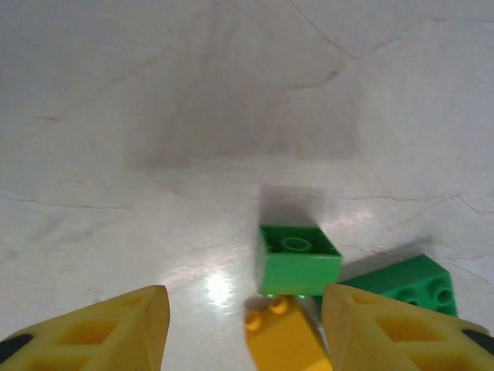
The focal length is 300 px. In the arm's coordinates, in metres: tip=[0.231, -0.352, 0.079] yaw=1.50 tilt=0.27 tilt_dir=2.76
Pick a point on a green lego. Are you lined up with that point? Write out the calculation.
Green lego: pixel (297, 260)
Spot straight below the gripper: (233, 235)
Error right in the image: about 0.025 m
Error up in the image: about -0.002 m
Image right, in the arm's axes = (cos(yaw), sin(yaw)) = (cos(1.50), sin(1.50)) = (0.071, 0.997)
Image up, in the arm's axes = (-sin(yaw), cos(yaw)) = (-0.997, 0.071)
Move = error right * image right + error up * image up = 0.025 * (0.071, 0.997) + (-0.002) * (-0.997, 0.071) = (0.004, 0.025) m
New position = tip + move = (0.231, -0.352) + (0.004, 0.025) = (0.235, -0.327) m
Distance to move = sqrt(0.004^2 + 0.025^2) = 0.025 m
Lined up (within 0.02 m)? 0.025 >= 0.02, so no
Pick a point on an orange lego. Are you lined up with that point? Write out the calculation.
Orange lego: pixel (283, 343)
Spot straight below the gripper: (233, 235)
Error right in the image: about 0.021 m
Error up in the image: about -0.047 m
Image right, in the arm's axes = (cos(yaw), sin(yaw)) = (cos(1.50), sin(1.50)) = (0.071, 0.997)
Image up, in the arm's axes = (-sin(yaw), cos(yaw)) = (-0.997, 0.071)
Move = error right * image right + error up * image up = 0.021 * (0.071, 0.997) + (-0.047) * (-0.997, 0.071) = (0.048, 0.018) m
New position = tip + move = (0.231, -0.352) + (0.048, 0.018) = (0.279, -0.334) m
Distance to move = sqrt(0.048^2 + 0.018^2) = 0.051 m
Lined up (within 0.02 m)? 0.051 >= 0.02, so no
